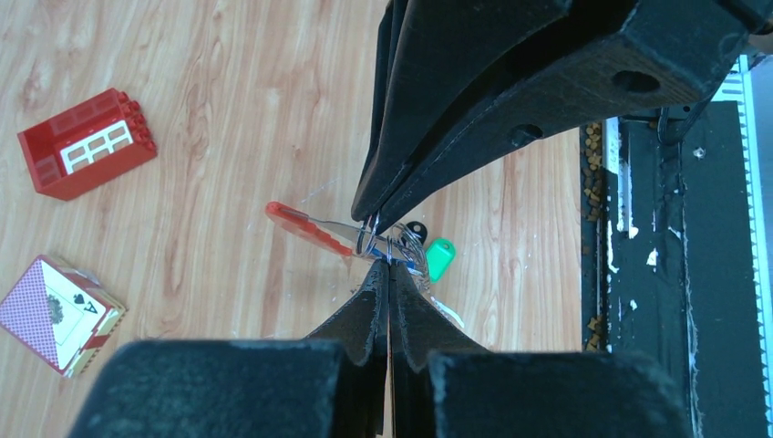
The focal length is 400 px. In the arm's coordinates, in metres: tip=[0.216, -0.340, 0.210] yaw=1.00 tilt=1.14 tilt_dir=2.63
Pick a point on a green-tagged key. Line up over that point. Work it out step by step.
Green-tagged key: at (441, 253)
Going straight down, the gripper lands at: (413, 298)
Error right in the image ≈ 0.023 m
Error up in the image ≈ 0.038 m
Image right, in the arm's axes = (cos(yaw), sin(yaw)) = (cos(1.00), sin(1.00)) = (0.540, 0.841)
Image up, in the arm's axes = (-sin(yaw), cos(yaw)) = (-0.841, 0.540)
Move = error right · image right + error up · image up = 0.023 · (0.540, 0.841) + 0.038 · (-0.841, 0.540) = (-0.020, 0.040) m
New position = tip + move = (0.216, -0.340) + (-0.020, 0.040) = (0.196, -0.300) m
Distance to move = √((-0.020)² + 0.040²) = 0.045 m
Lined up to begin with (within 0.02 m)? 0.045 ≥ 0.02, so no
